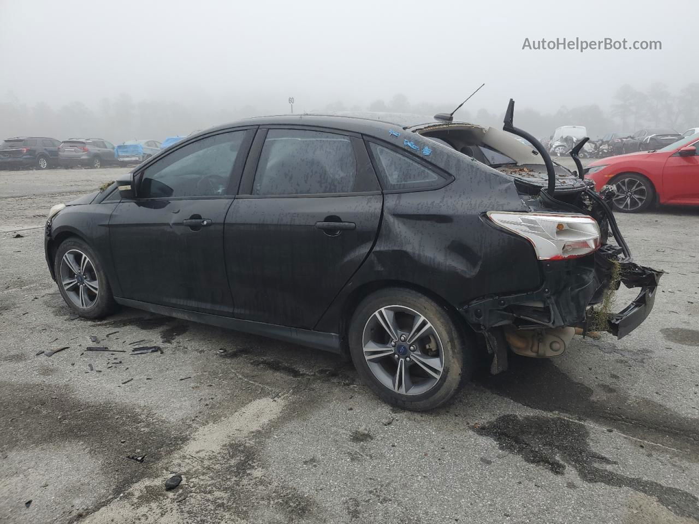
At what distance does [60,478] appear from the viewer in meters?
2.58

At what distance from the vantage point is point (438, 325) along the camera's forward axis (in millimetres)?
2939

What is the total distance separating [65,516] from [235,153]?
7.53ft

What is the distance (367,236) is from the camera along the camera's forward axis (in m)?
3.06

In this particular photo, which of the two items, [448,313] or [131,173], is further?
[131,173]

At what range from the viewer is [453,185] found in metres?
2.93

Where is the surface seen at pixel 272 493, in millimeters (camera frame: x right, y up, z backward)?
(-339, -1024, -2461)

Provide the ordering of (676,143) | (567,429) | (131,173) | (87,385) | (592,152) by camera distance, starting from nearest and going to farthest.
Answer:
(567,429), (87,385), (131,173), (676,143), (592,152)

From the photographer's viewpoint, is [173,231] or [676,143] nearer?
[173,231]

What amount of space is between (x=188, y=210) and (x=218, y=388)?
1224 millimetres

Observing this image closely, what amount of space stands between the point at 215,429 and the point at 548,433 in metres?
1.75

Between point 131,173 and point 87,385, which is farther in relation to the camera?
point 131,173

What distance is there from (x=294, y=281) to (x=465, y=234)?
3.61ft

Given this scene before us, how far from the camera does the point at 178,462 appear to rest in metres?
2.70

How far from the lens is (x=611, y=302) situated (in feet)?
10.2

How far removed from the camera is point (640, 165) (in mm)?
9625

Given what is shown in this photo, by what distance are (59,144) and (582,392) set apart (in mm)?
30020

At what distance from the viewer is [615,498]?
7.82 ft

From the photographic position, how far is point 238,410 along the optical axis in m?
3.18

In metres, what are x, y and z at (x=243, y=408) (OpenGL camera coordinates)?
(-0.61, -0.84, -3.20)

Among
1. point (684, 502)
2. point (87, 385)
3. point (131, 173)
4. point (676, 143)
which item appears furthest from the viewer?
point (676, 143)

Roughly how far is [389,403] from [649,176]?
332 inches

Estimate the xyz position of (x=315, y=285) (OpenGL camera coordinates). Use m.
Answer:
(-0.20, -0.14, -3.29)
